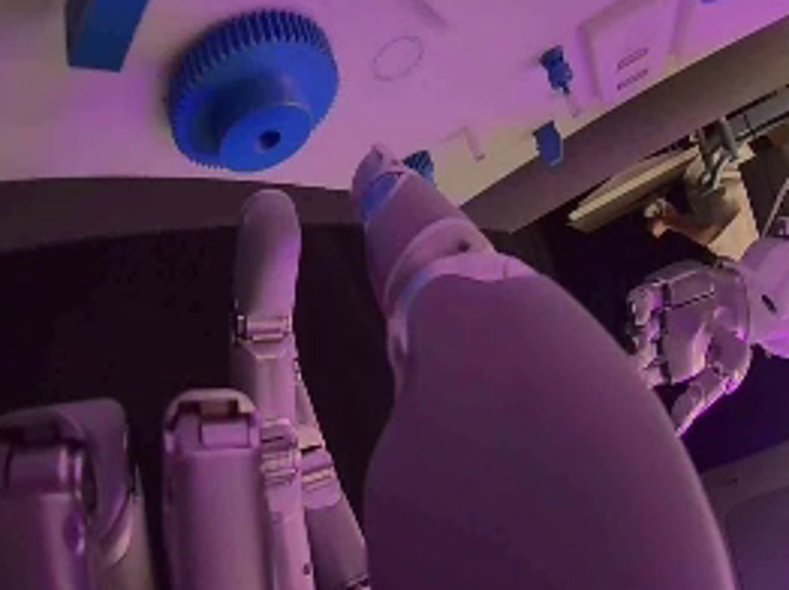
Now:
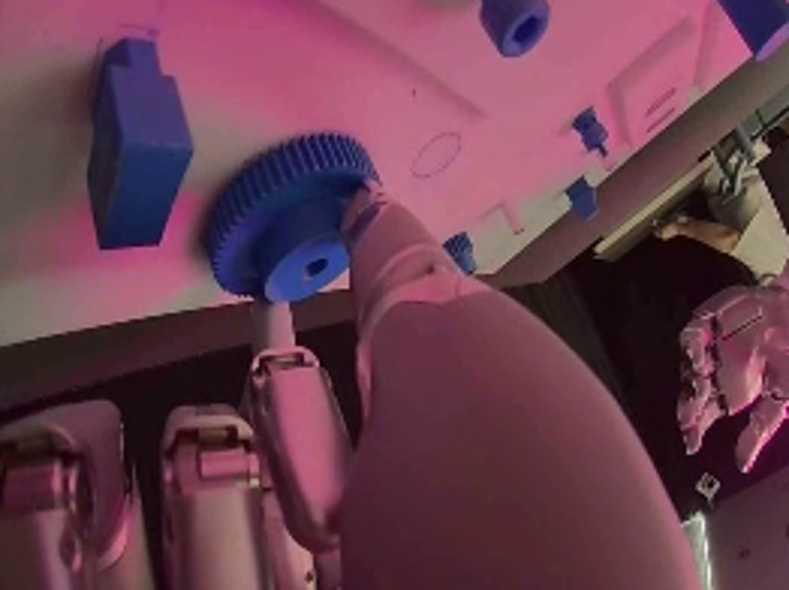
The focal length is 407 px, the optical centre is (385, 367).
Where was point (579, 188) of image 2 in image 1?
[547, 133]
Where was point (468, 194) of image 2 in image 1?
[430, 109]
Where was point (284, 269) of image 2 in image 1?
[237, 135]
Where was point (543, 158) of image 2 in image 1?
[508, 88]
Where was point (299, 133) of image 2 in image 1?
[261, 7]
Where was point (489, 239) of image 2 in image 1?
[451, 163]
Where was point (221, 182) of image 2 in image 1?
[186, 43]
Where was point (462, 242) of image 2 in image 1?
[422, 160]
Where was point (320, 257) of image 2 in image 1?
[273, 129]
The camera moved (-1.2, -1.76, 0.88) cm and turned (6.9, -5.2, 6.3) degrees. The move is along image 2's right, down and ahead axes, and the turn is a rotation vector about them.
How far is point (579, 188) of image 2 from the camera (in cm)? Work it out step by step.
Match in image 1: (547, 133)
Lens distortion: too large to triangulate
Depth: about 28.0 cm
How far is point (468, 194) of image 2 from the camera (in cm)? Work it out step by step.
Match in image 1: (430, 109)
Lens distortion: too large to triangulate
Depth: about 20.6 cm
